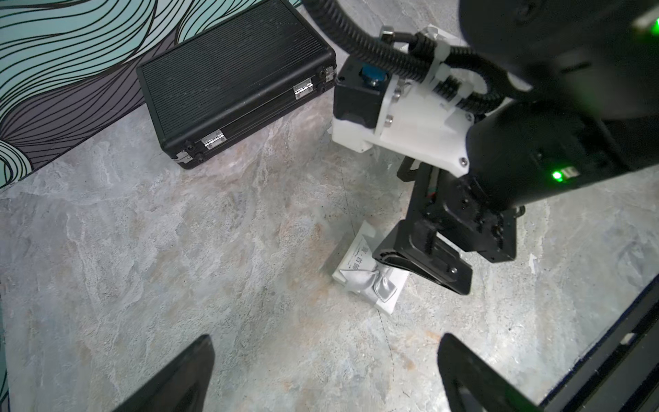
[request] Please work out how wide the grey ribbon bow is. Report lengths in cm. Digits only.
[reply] 2.8
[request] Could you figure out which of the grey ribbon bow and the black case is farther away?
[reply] black case
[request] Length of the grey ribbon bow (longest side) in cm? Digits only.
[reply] 5.5
